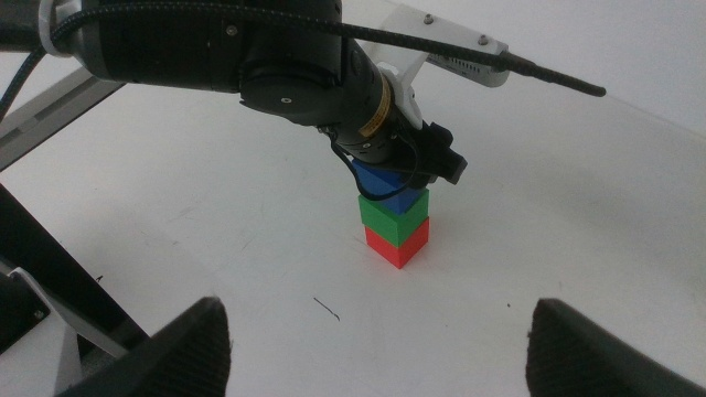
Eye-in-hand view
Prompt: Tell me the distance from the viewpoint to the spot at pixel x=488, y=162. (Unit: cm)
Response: approximately 62 cm

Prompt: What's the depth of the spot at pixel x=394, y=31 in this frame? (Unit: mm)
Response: approximately 355 mm

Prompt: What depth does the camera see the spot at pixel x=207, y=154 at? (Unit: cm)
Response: approximately 67 cm

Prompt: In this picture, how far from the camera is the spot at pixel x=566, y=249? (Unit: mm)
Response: approximately 536 mm

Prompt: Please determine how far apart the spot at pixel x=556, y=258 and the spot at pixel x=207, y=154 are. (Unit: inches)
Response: approximately 18 in

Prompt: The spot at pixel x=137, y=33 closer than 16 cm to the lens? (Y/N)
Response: N

